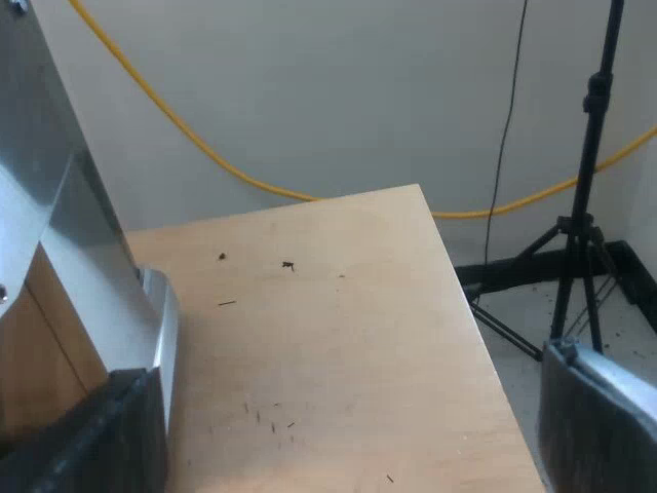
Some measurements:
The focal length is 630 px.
Question: Am I right that the spot at pixel (109,221) is closer to the camera than the spot at pixel (554,221), or not?
(A) No (B) Yes
Answer: (B)

Question: Am I right that the spot at pixel (133,101) is closer to the camera than the spot at pixel (352,200), or not?
(A) Yes (B) No
Answer: (B)

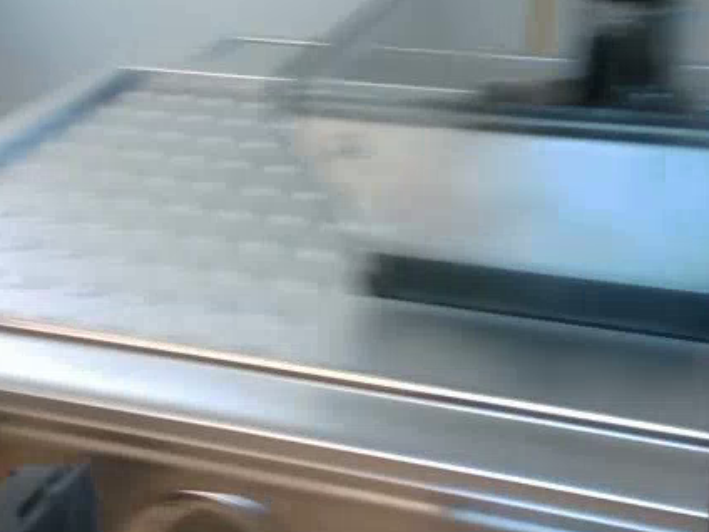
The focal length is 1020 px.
Question: Am I right that the spot at pixel (102,208) is closer to the camera than the spot at pixel (239,506), or not?
(A) Yes (B) No
Answer: (B)

Question: Am I right that the spot at pixel (2,168) is closer to the camera than the spot at pixel (385,358), or not?
(A) No (B) Yes
Answer: (A)

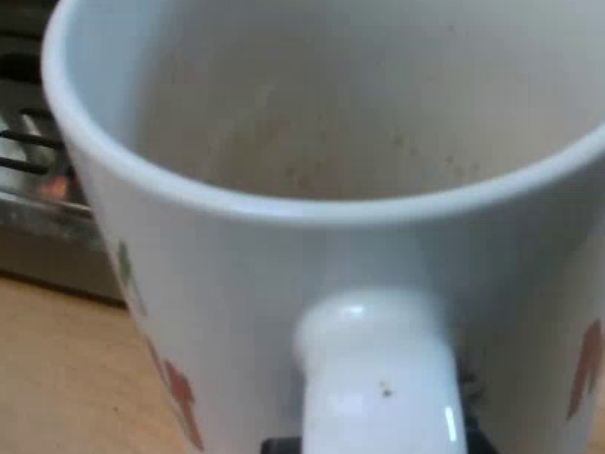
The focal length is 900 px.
Question: Am I right that the spot at pixel (113,407) is closer to the camera than the spot at pixel (344,291), or not?
(A) No (B) Yes
Answer: (A)

Question: Am I right that the spot at pixel (54,413) is closer to the camera than the spot at pixel (288,229), or not?
(A) No (B) Yes
Answer: (A)

